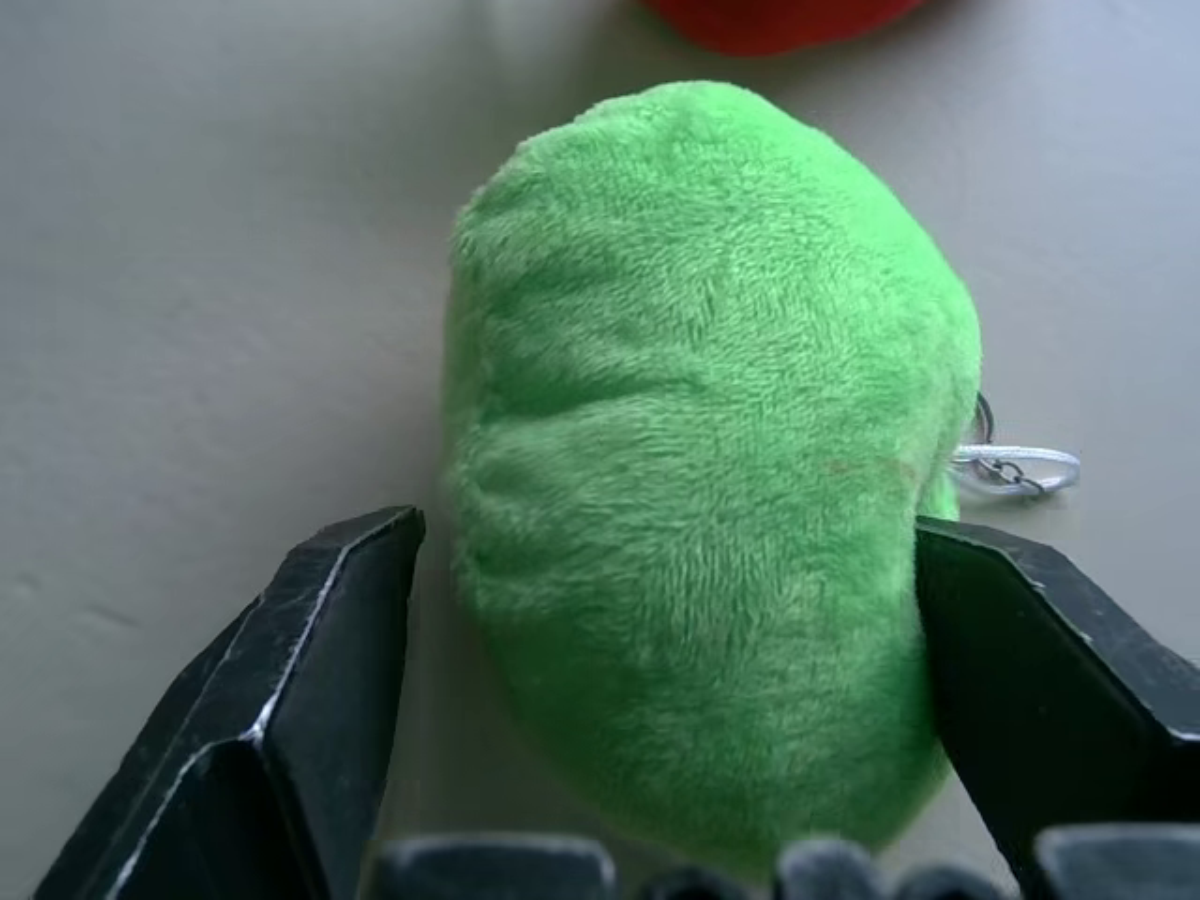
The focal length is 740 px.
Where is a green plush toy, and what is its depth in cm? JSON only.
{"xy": [704, 469], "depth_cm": 7.4}
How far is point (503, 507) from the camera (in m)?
0.08
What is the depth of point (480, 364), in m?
0.09
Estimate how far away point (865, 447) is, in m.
0.08
